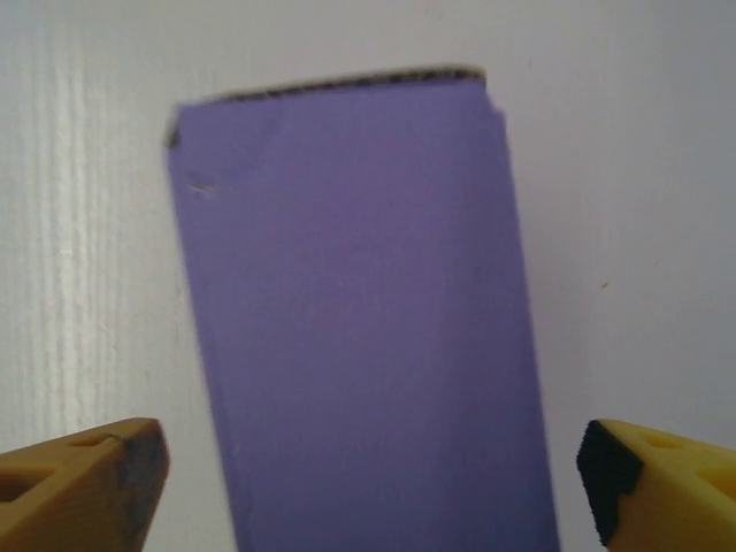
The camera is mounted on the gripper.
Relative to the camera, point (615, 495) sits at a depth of 0.082 meters.
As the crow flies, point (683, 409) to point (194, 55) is 0.226 meters.
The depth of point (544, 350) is 0.169 meters.
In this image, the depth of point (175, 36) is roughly 0.152 meters.
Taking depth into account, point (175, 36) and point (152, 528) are 0.172 meters apart.
